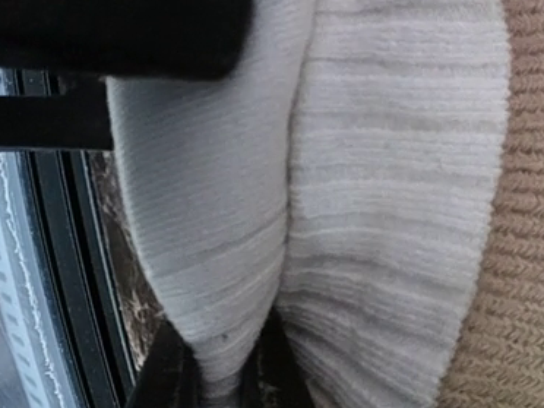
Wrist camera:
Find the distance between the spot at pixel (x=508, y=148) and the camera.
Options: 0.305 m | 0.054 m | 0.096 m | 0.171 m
0.054 m
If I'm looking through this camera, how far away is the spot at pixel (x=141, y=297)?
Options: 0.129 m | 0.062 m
0.129 m
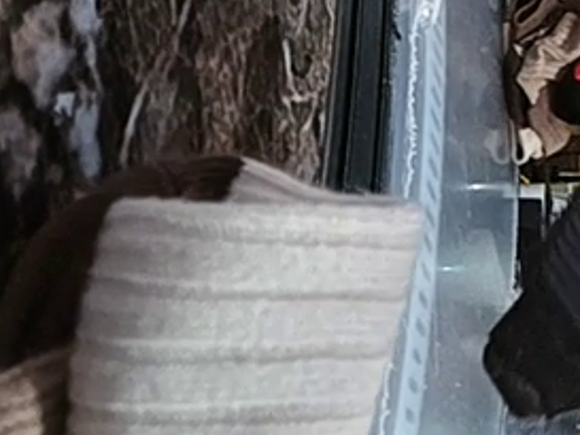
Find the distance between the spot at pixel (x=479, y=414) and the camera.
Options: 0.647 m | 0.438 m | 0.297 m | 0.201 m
0.438 m
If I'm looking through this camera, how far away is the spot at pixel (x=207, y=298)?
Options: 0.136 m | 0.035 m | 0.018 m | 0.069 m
0.069 m
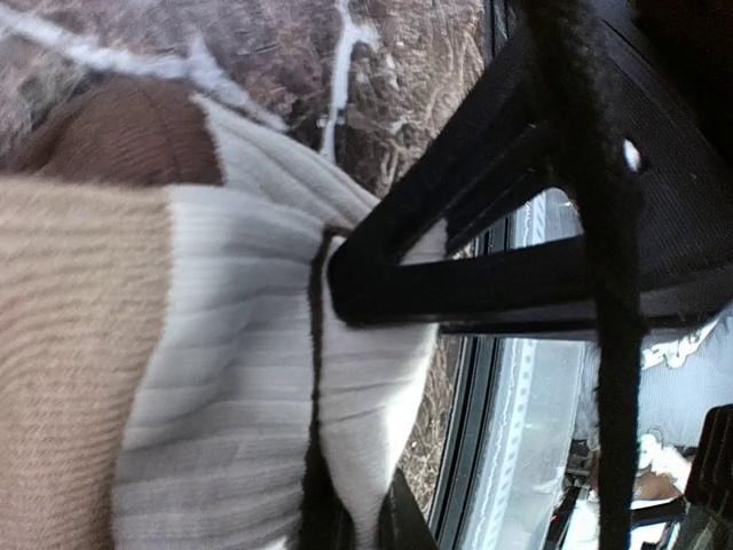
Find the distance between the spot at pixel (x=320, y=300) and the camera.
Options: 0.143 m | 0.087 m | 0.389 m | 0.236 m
0.087 m
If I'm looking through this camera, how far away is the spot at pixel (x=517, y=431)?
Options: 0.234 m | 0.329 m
0.234 m
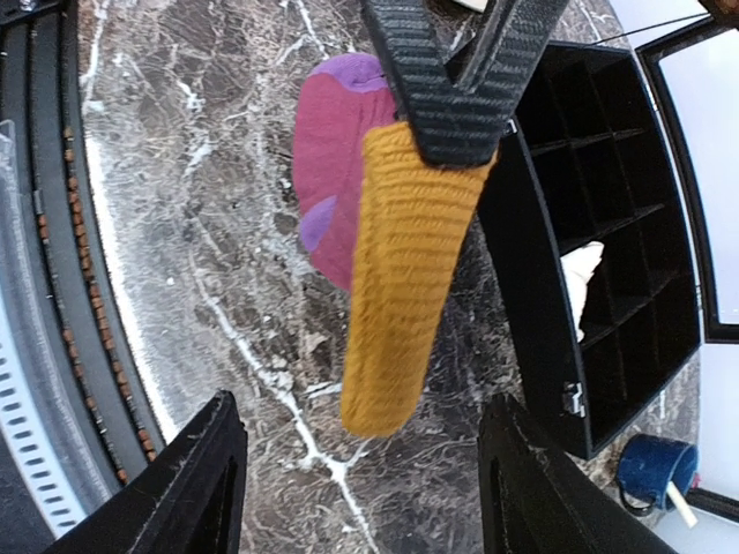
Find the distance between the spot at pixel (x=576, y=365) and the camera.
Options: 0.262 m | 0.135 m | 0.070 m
0.262 m
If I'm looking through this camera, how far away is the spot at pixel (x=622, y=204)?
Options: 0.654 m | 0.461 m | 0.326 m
0.326 m
